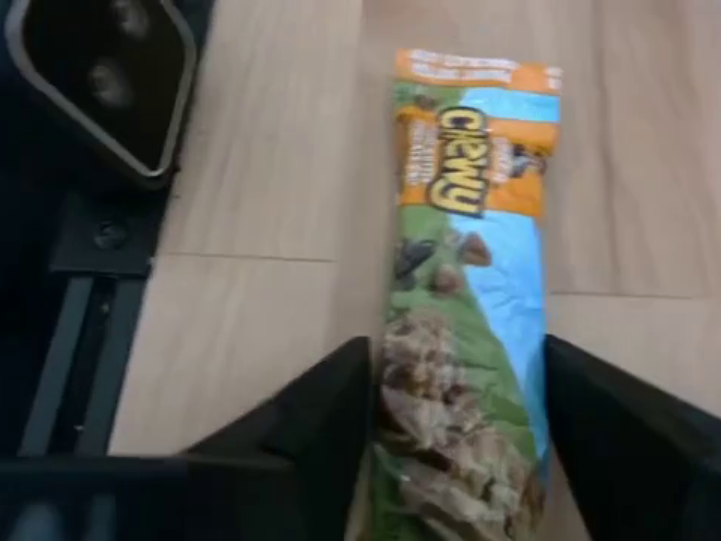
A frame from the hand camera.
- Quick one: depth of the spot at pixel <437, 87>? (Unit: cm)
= 9.7
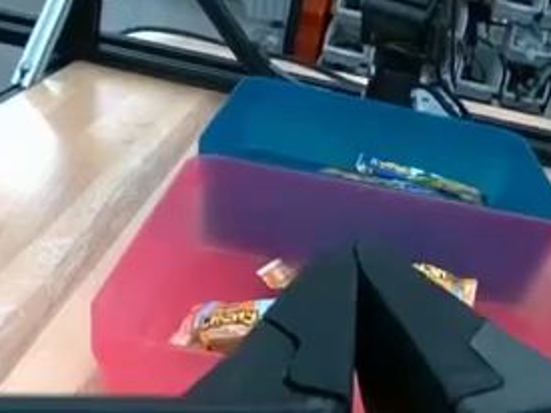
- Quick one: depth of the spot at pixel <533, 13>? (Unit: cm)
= 204.7
